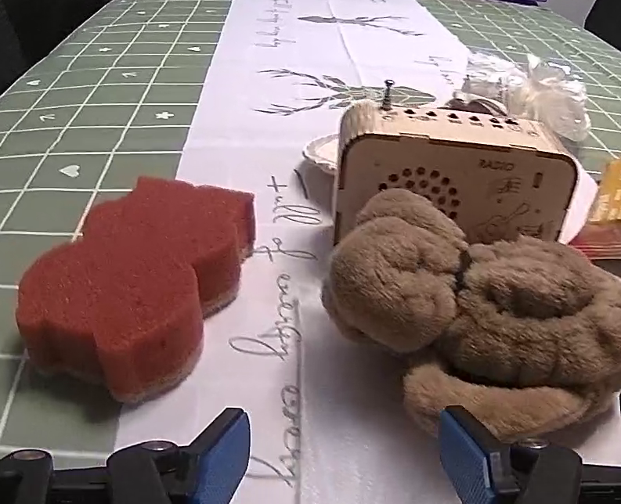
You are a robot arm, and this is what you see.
- camera range to the spot at (295, 106): 466mm
- farther from lens, the spot at (341, 105) or the spot at (123, 376): the spot at (341, 105)
- excess range of the spot at (350, 73) relative to the spot at (169, 278): 313mm
- depth of the spot at (614, 267): 308mm
- the spot at (590, 225) depth (from camera): 307mm
- est. distance the spot at (614, 267) to the spot at (590, 225): 30mm
- distance the spot at (350, 73) to the spot at (123, 376): 415mm
